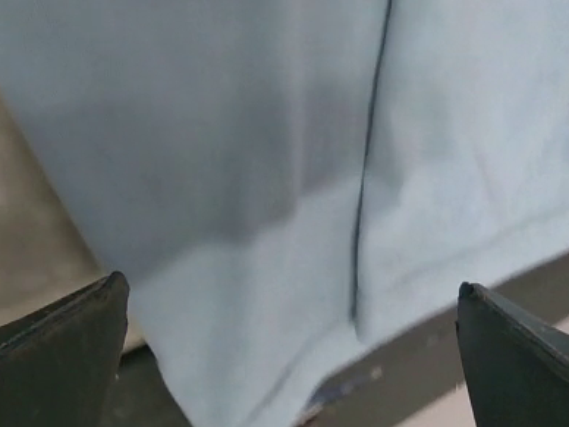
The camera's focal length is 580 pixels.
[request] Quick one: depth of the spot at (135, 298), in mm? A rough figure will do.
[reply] 182 mm
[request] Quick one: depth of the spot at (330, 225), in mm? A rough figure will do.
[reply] 213 mm
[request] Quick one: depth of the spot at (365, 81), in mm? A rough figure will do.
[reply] 191 mm
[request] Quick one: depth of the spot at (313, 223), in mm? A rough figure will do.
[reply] 208 mm
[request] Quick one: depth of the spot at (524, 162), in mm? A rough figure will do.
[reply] 263 mm
